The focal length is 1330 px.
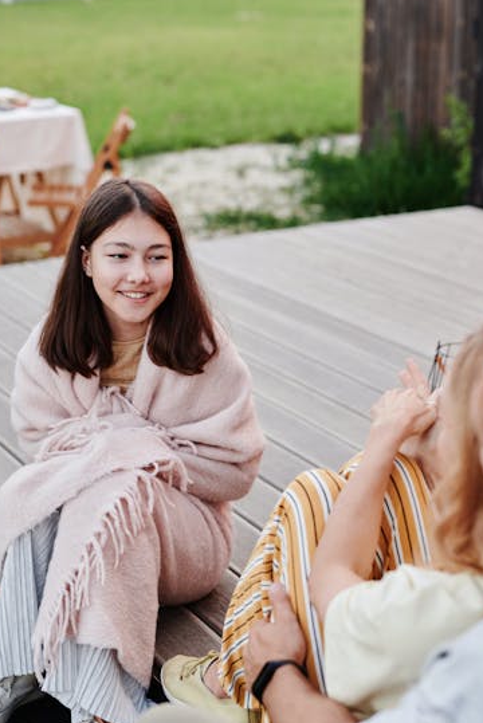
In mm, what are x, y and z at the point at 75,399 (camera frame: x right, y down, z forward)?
(-292, 66, 2333)

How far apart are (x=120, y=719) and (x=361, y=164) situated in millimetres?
5809

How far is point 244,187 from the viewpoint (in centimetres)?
841

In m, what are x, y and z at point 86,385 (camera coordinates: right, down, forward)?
(-0.27, 0.04, 2.32)

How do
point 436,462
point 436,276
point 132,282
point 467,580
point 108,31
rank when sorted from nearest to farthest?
point 467,580
point 436,462
point 132,282
point 436,276
point 108,31

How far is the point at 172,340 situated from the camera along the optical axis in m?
2.28

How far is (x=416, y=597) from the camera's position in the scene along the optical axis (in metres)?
1.38

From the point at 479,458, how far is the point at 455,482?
0.04m

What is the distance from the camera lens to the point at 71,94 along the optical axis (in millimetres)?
11988

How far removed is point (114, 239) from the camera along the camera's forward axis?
2.27m

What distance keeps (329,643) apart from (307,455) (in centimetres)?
162

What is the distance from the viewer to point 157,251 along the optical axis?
2274 mm

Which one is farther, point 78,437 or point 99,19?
point 99,19

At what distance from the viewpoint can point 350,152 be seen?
9042mm

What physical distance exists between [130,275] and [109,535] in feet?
1.48

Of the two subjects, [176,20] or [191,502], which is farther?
[176,20]

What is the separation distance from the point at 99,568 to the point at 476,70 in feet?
13.8

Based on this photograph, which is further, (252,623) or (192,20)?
(192,20)

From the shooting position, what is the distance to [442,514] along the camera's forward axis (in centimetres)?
133

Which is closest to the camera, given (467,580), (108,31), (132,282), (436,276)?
(467,580)

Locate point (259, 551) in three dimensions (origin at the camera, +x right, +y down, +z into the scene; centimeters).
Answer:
(3, 29, 200)

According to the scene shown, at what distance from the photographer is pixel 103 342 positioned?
235cm

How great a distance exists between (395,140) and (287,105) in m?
4.02
